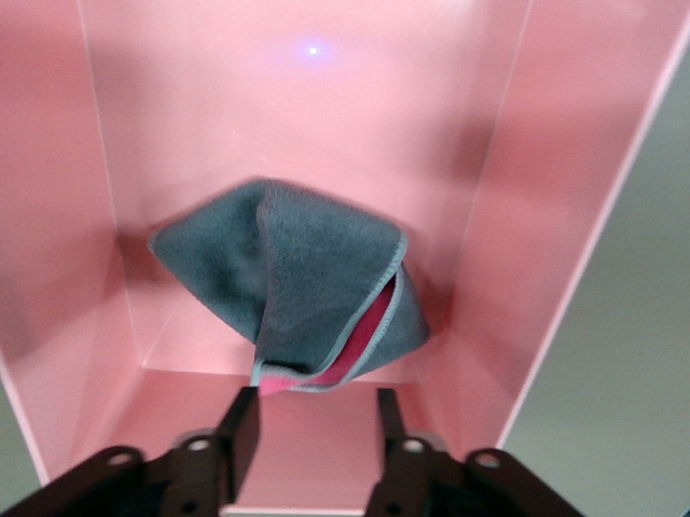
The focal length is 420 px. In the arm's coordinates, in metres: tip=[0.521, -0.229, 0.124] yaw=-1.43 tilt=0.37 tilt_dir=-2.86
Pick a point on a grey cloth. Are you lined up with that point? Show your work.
Grey cloth: pixel (288, 263)
Where the gripper would land: (318, 282)
Offset right in the picture ≈ -0.017 m
Offset up in the picture ≈ 0.017 m
Picture right, in the arm's axes = (cos(yaw), sin(yaw)) = (cos(-1.43), sin(-1.43)) = (0.140, -0.990)
Picture up, in the arm's axes = (-sin(yaw), cos(yaw)) = (0.990, 0.140)
Move = offset right × picture right + offset up × picture up = -0.017 × (0.140, -0.990) + 0.017 × (0.990, 0.140) = (0.014, 0.019) m
Goal = tip + move = (0.521, -0.229) + (0.014, 0.019) = (0.535, -0.210) m
Length of the move = √(0.014² + 0.019²) = 0.024 m
Lined up (within 0.02 m)? 0.024 ≥ 0.02, so no
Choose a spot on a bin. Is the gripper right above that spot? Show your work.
Bin: pixel (485, 124)
Where the gripper would land: (318, 282)
Offset right in the picture ≈ 0.100 m
Offset up in the picture ≈ 0.086 m
Picture right, in the arm's axes = (cos(yaw), sin(yaw)) = (cos(-1.43), sin(-1.43)) = (0.140, -0.990)
Picture up, in the arm's axes = (-sin(yaw), cos(yaw)) = (0.990, 0.140)
Move = offset right × picture right + offset up × picture up = 0.100 × (0.140, -0.990) + 0.086 × (0.990, 0.140) = (0.099, -0.087) m
Goal = tip + move = (0.521, -0.229) + (0.099, -0.087) = (0.620, -0.316) m
Length of the move = √(0.099² + (-0.087)²) = 0.132 m
Lined up (within 0.02 m)? 0.132 ≥ 0.02, so no
